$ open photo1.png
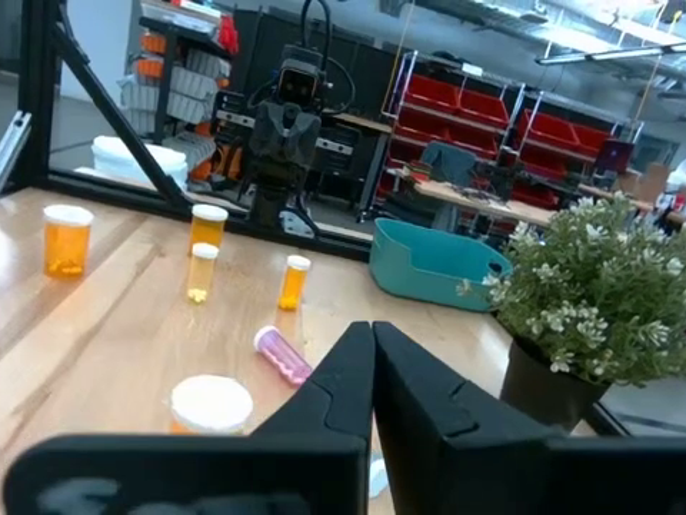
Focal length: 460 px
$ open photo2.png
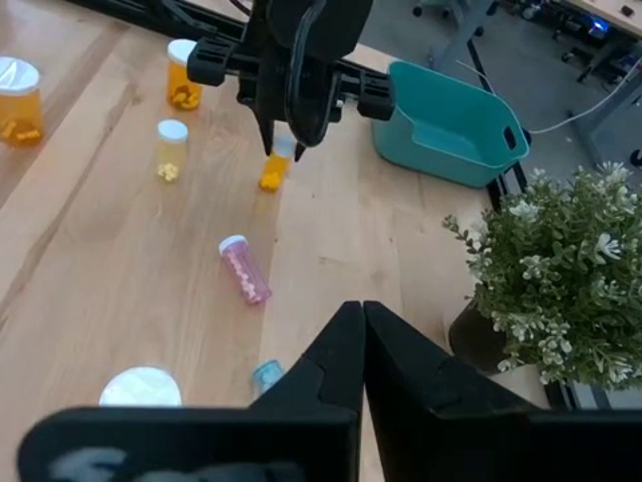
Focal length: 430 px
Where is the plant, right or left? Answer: Right.
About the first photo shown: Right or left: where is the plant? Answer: Right.
